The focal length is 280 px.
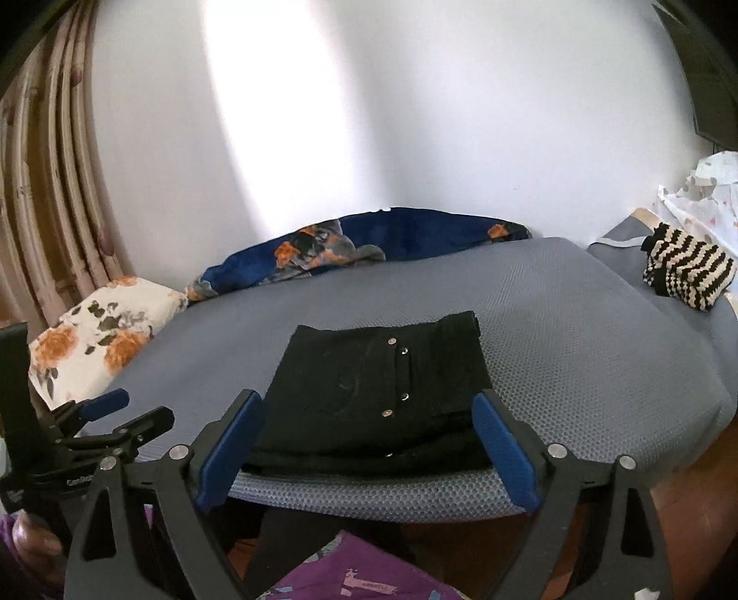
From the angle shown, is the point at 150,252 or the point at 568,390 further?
the point at 150,252

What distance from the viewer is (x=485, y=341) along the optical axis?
35.3 cm

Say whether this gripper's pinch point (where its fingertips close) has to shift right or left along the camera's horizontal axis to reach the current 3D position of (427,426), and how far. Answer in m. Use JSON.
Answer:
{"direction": "right", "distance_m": 0.046}

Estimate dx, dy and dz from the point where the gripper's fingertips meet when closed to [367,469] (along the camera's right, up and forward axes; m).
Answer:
(-0.001, -0.093, 0.080)

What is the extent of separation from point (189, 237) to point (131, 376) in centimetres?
54.0

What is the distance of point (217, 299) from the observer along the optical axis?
30.51 inches

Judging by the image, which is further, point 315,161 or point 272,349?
point 315,161

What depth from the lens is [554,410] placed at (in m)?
0.228

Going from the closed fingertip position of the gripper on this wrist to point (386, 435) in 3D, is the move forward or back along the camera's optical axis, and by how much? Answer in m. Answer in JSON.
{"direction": "forward", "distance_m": 0.088}

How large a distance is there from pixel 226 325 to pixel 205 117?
65.2cm

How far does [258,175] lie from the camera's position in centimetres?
70.4

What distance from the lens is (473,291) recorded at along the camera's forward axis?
1.544 feet

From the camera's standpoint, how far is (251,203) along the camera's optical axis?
75.1 cm

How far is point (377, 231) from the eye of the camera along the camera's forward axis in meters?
0.655

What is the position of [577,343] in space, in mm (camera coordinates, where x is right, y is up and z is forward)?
(270, -40, 291)

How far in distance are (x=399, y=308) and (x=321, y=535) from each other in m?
0.370

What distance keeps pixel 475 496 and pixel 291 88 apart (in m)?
0.890

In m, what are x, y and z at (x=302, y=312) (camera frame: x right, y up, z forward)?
(-0.130, 0.000, 0.563)

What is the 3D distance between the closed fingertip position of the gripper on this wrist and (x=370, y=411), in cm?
13.5

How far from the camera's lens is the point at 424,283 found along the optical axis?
53.9 cm

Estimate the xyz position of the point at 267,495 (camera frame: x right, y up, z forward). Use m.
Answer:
(-0.097, -0.179, 0.222)

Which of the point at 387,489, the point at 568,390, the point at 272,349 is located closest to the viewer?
the point at 387,489

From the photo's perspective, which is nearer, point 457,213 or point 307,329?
point 307,329

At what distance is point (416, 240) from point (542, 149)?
1.466 ft

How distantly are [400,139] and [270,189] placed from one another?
386 millimetres

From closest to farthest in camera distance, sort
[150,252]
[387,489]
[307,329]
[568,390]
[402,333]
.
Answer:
[387,489] < [568,390] < [402,333] < [307,329] < [150,252]

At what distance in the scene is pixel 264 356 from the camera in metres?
0.454
